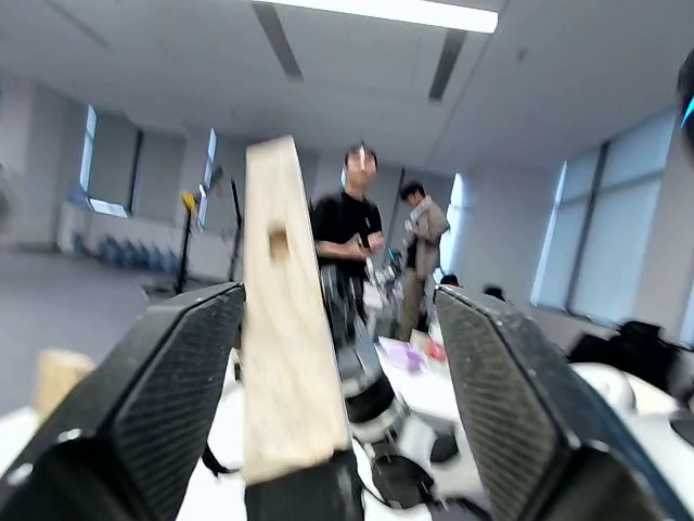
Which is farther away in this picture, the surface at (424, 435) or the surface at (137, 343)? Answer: surface at (424, 435)
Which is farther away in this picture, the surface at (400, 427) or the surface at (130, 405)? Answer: surface at (400, 427)
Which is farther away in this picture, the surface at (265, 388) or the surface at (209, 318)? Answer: surface at (265, 388)
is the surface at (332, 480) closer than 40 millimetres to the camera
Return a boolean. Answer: False
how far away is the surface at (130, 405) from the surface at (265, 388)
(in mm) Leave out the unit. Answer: 64
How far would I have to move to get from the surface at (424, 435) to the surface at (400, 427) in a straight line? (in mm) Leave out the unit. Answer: 45
